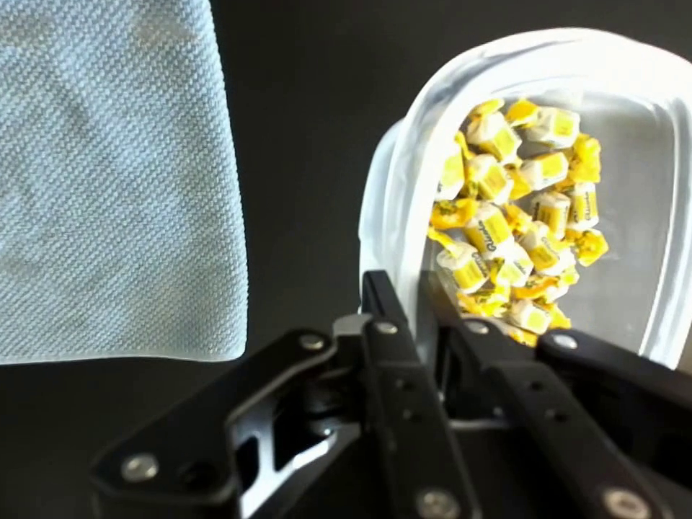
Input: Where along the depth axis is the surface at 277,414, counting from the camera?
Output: Looks like 11.1 centimeters.
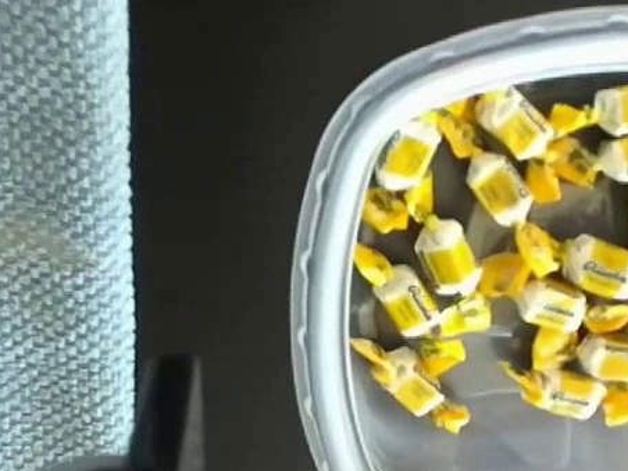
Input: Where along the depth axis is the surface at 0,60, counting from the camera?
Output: Looks like 29.3 centimeters.
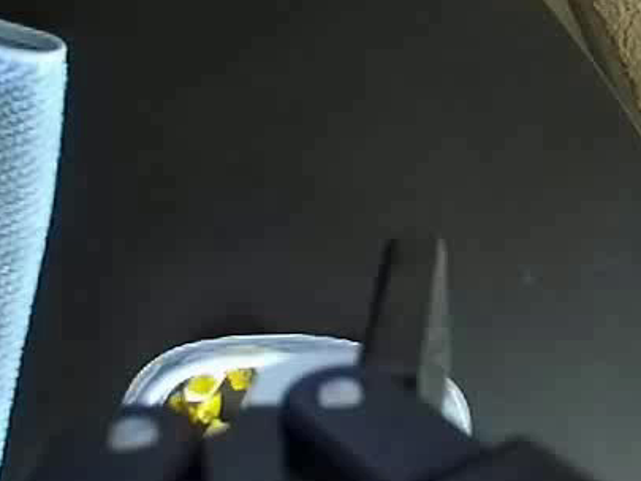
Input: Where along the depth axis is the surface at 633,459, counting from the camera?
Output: Looks like 63.1 centimeters.
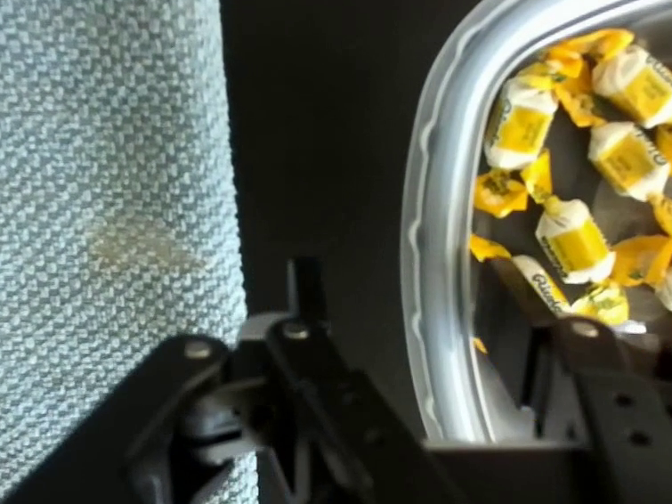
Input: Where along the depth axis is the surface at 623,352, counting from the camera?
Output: Looks like 12.4 centimeters.
